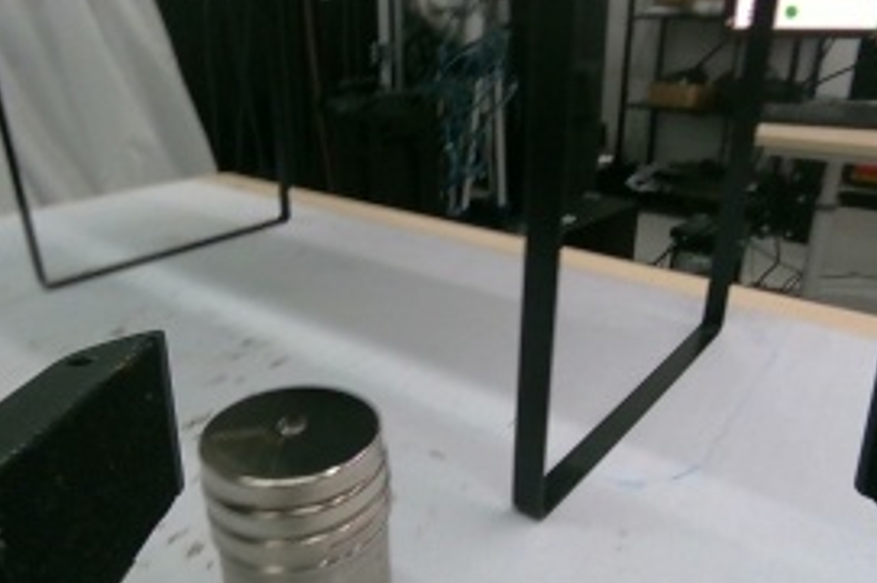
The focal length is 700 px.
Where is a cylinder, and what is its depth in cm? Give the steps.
Position in the image: (296, 548)
Opposite edges: (217, 551), (385, 541)
Size in pixels = √((385 - 217)² + (551 - 541)²) = 168 px
Real size ≈ 3.5 cm
Depth = focal length × real size / size in pixels = 700 × 3.5 / 168 = 14.6 cm
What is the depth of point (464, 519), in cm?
24.4
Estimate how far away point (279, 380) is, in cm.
33.6
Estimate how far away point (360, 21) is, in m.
2.45
